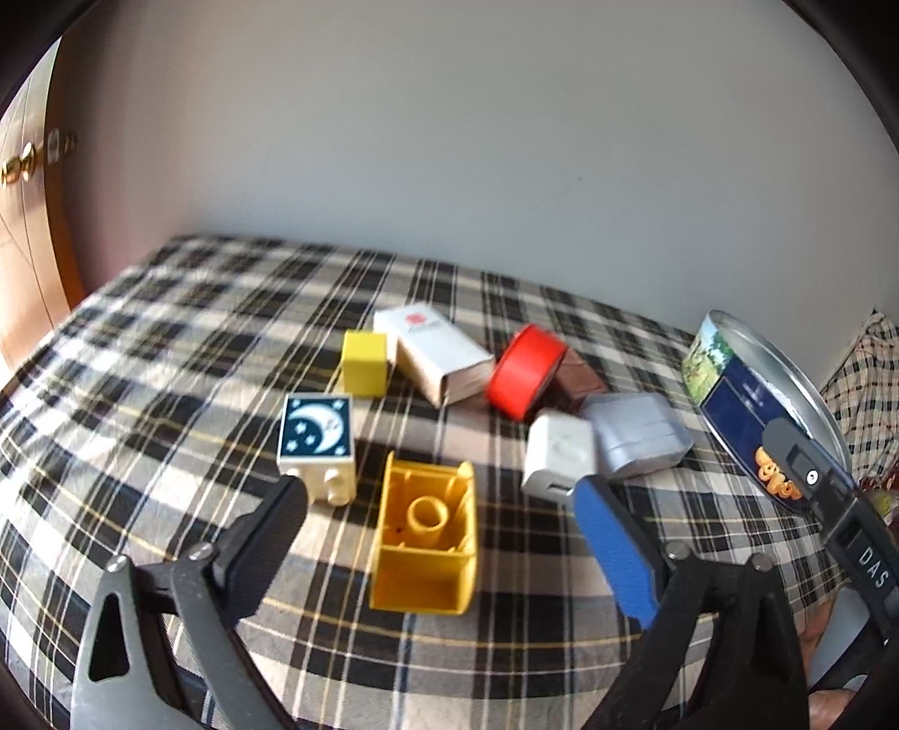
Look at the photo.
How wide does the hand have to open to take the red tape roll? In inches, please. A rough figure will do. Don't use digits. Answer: One inch
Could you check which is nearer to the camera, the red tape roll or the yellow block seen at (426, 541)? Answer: The yellow block
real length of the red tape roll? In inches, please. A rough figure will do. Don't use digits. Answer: Two inches
